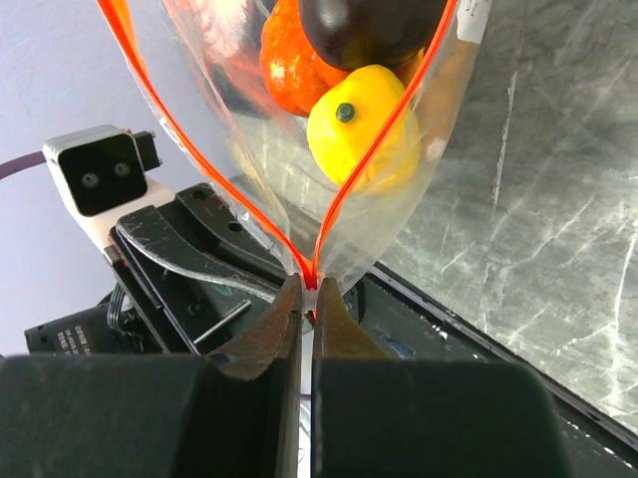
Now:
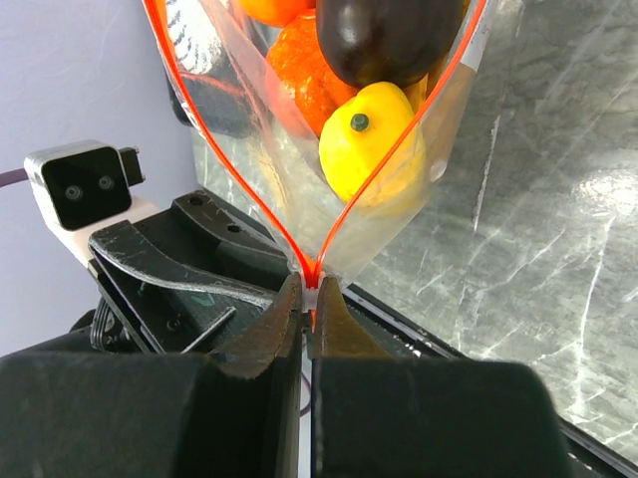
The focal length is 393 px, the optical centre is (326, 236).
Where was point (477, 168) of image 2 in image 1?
[494, 133]
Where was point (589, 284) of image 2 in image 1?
[623, 259]
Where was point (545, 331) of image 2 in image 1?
[575, 312]
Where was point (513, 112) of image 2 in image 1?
[531, 65]
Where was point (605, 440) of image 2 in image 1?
out of view
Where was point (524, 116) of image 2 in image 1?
[544, 69]
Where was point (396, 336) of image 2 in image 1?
[423, 316]
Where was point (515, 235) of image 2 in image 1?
[539, 206]
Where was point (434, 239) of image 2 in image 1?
[454, 214]
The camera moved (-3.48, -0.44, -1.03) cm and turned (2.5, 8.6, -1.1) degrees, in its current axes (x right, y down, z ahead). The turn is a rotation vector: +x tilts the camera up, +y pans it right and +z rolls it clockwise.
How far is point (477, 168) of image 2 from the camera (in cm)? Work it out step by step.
In image 1: (494, 133)
Lens distortion: small
With the camera's turn undone = (494, 133) rotated by (-2.5, -8.6, 1.1) degrees = (428, 158)
Shift in x = 428 - 477 = -49 px
Pixels from centre = 428 - 326 = 102 px
Depth = (focal length · move right - pixels from centre · move ahead) / shift = (393 · (-3.48) - 102 · (-1.03)) / (-49) = (-1367.64 - (-105.06)) / (-49) = -1262.58 / (-49) = 25.8 cm
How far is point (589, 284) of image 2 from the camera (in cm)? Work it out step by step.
In image 1: (623, 259)
Lens distortion: small
With the camera's turn undone = (623, 259) rotated by (-2.5, -8.6, 1.1) degrees = (539, 278)
Shift in x = 539 - 589 = -50 px
Pixels from centre = 539 - 326 = 213 px
Depth = (focal length · move right - pixels from centre · move ahead) / shift = (393 · (-3.48) - 213 · (-1.03)) / (-50) = (-1367.64 - (-219.39)) / (-50) = -1148.25 / (-50) = 23.0 cm
